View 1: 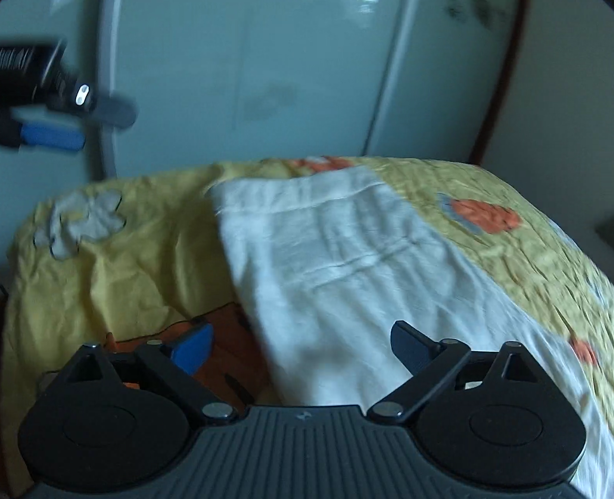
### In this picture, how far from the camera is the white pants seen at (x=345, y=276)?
21.7 cm

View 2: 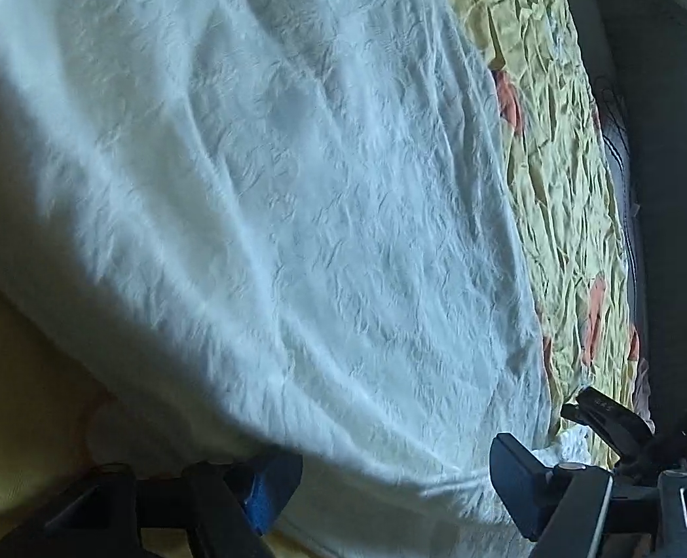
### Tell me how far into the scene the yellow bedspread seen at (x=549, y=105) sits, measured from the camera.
43.4 cm

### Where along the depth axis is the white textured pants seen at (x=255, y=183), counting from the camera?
13.4 cm

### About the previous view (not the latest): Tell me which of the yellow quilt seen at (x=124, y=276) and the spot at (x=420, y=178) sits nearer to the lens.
the yellow quilt seen at (x=124, y=276)

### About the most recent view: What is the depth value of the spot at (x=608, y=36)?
113.0 cm

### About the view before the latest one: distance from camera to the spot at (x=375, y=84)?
76.7 cm

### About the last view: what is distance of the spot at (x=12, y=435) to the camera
8.7 cm

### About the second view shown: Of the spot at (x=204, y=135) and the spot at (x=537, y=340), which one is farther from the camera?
the spot at (x=537, y=340)

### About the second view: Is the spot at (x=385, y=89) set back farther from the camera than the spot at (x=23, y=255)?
yep

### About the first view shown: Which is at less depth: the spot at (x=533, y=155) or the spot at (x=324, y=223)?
the spot at (x=324, y=223)

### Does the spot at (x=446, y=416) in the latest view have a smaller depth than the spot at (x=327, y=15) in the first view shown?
yep

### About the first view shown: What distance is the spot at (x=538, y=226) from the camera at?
47.2 cm

